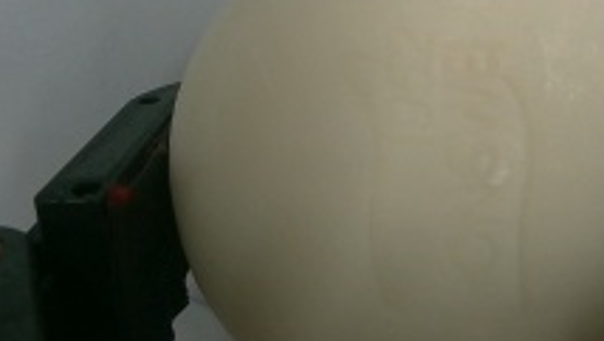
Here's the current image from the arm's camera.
cream-white ball (x, y): 433,162
point 405,325 z-depth (centimeters): 7.2
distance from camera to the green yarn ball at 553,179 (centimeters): not in the image
point 88,215 depth from viewpoint (centimeters): 7.2
